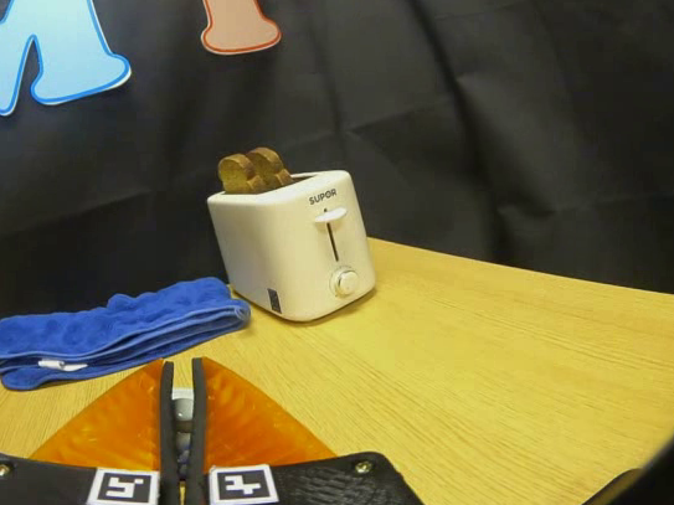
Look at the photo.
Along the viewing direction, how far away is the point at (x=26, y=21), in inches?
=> 15.6in
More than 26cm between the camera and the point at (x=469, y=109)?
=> yes
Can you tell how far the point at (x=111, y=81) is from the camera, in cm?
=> 49.9cm
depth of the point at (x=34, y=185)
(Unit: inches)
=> 18.4in
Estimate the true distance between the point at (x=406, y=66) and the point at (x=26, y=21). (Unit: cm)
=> 68.8cm
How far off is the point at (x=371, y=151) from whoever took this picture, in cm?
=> 75.8cm
